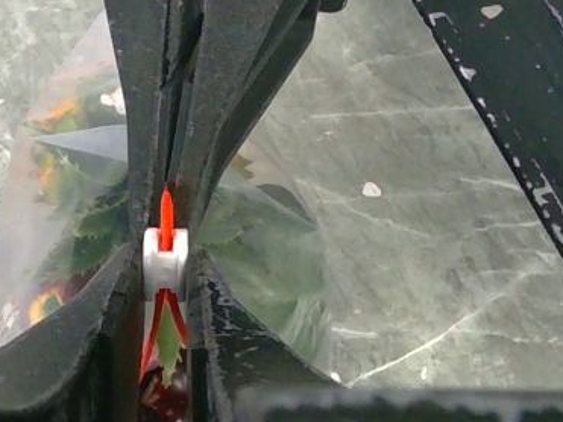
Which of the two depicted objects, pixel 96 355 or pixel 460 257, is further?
pixel 460 257

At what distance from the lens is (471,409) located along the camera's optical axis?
0.04 m

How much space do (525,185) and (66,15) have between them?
32.1 centimetres

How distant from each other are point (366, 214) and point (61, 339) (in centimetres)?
30.2

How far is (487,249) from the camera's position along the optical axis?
368 millimetres

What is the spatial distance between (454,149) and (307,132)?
0.08m

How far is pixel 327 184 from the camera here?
15.35 inches

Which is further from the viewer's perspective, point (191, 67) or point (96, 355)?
point (191, 67)

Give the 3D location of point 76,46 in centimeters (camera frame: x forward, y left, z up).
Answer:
(43.7, 14.3, 11.5)

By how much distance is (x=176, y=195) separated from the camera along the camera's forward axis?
0.14m

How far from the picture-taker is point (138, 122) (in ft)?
0.45

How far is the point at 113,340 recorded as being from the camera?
0.302 feet

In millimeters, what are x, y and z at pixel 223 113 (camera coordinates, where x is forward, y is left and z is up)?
(136, 12, 20)

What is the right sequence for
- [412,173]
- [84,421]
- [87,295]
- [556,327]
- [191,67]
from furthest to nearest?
[412,173] → [556,327] → [191,67] → [87,295] → [84,421]

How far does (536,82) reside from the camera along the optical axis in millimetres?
387

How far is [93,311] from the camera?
10.2 centimetres

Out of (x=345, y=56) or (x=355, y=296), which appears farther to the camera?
(x=345, y=56)

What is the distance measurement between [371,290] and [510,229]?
3.17 inches

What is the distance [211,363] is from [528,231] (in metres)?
0.32

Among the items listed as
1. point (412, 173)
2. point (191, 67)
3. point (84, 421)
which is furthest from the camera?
point (412, 173)

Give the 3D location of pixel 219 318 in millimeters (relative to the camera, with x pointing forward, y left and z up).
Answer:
(102, 10, -17)

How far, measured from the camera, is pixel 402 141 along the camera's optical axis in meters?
0.39

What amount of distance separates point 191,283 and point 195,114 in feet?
0.12
